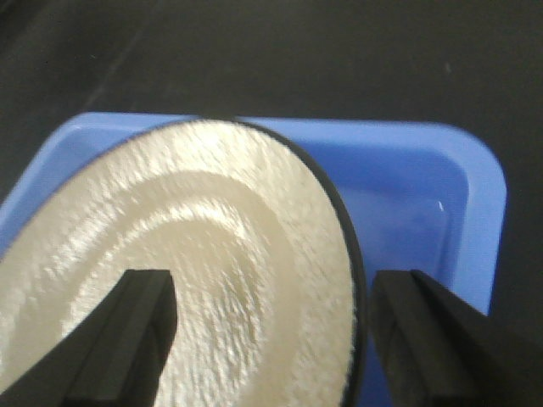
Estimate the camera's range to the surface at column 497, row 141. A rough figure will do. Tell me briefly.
The camera is 10 inches from the surface at column 497, row 141.
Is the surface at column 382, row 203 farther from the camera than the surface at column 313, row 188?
Yes.
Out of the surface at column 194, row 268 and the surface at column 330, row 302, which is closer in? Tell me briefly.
Closer: the surface at column 330, row 302
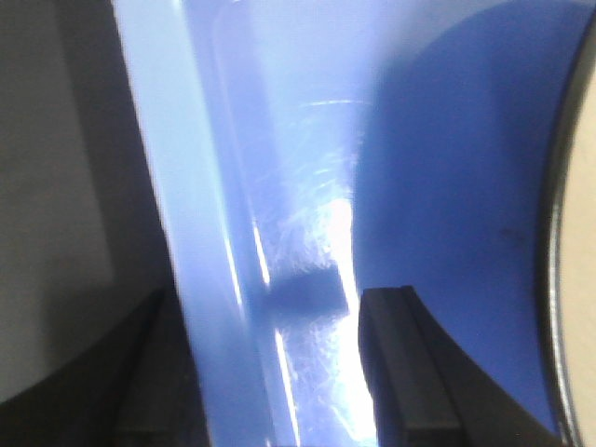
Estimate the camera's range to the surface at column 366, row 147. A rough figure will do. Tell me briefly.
The camera is 6 inches from the surface at column 366, row 147.
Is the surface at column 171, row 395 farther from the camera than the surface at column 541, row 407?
No.
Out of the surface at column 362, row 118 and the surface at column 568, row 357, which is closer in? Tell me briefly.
Closer: the surface at column 568, row 357
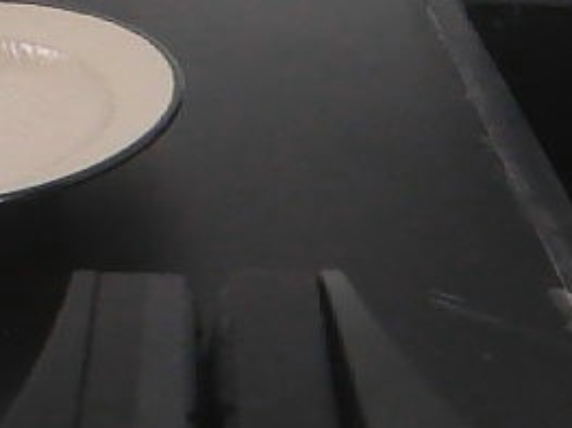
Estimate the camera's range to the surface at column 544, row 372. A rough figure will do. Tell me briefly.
The camera is 16 inches from the surface at column 544, row 372.
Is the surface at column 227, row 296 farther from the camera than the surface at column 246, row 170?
No.
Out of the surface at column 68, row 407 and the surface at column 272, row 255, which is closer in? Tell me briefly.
Closer: the surface at column 68, row 407
